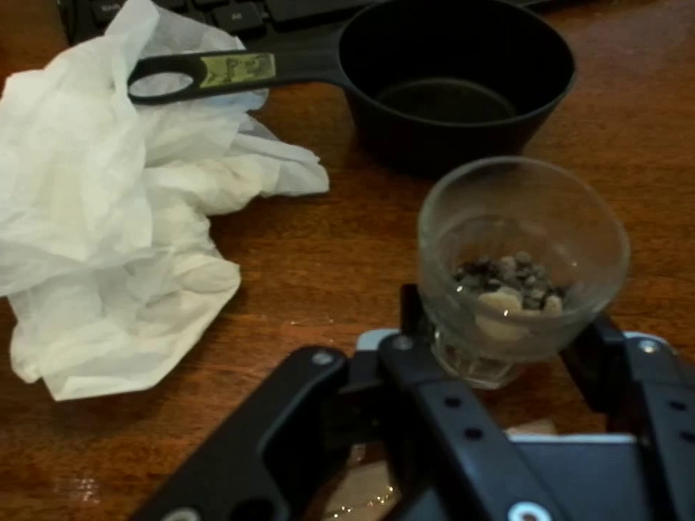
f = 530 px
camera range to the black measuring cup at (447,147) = 0.190 meters
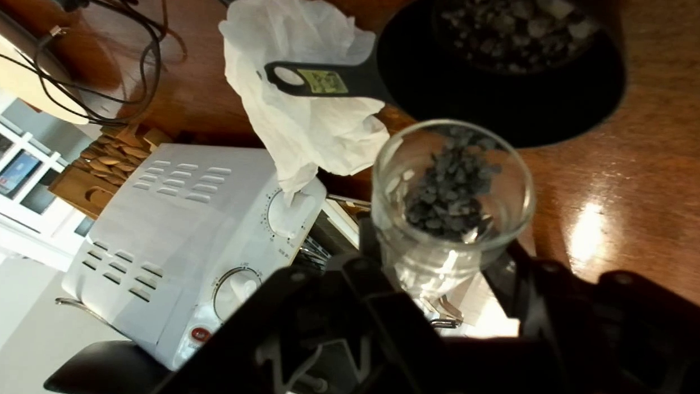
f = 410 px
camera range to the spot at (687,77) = 0.154 meters
